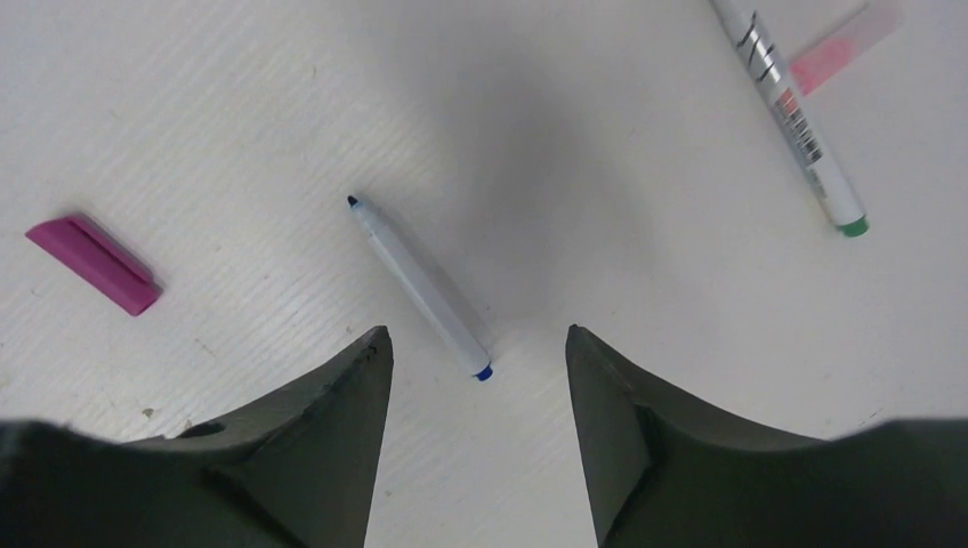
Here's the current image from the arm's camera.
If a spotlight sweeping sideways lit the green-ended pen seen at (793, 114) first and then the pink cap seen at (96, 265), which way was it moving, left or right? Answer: Left.
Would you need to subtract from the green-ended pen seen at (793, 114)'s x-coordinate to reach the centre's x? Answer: Yes.
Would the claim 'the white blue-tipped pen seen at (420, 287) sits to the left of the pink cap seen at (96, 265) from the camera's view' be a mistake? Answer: Yes.
